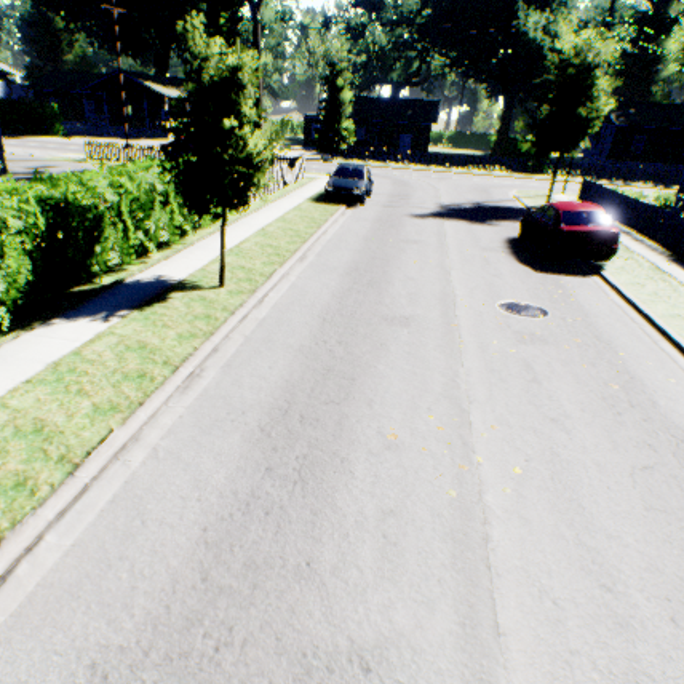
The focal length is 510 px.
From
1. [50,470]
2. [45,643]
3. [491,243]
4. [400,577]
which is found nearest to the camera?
[45,643]

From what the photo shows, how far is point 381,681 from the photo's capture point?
378 centimetres

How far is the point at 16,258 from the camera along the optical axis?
8.98 meters

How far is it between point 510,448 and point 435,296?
6399 millimetres

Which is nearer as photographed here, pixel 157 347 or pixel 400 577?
pixel 400 577

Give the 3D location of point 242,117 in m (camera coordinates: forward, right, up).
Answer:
(10.66, -2.07, 4.55)

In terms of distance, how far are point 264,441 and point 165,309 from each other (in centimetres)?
499

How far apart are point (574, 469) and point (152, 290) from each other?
9.09m

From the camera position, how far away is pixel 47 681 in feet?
11.4

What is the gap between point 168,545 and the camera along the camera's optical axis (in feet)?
15.8

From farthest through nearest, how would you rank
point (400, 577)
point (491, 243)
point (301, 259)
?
point (491, 243)
point (301, 259)
point (400, 577)

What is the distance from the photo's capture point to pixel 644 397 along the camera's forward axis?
8.67m

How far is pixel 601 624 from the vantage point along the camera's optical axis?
4.47 metres

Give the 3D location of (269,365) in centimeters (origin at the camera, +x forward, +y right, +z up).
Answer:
(862, -125, -41)

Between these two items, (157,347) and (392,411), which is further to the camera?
(157,347)

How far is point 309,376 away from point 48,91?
2897 inches

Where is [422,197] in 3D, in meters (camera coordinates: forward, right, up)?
(29.12, 4.37, 7.89)

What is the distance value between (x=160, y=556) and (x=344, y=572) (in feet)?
5.77

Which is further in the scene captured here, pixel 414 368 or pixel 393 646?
pixel 414 368

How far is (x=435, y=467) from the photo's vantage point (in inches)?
250

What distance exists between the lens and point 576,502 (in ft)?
19.6

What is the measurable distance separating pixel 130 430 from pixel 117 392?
1.06 meters

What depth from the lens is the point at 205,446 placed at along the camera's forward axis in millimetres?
6348
